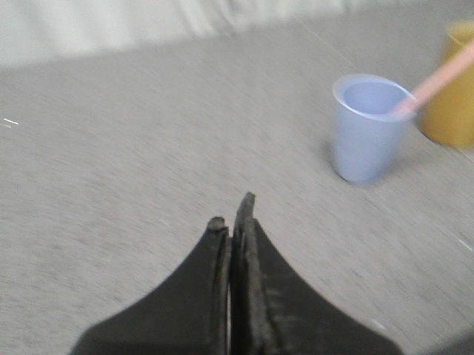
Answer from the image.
What is the maximum extent of the cup @ (369, 129) in cm?
=> 12.1 centimeters
Estimate the camera's range to the cup @ (369, 129). Report lengths in cm.
=> 37.1 centimeters
How much jaw opening does the cup @ (369, 129) require in cm?
=> 6.9 centimeters
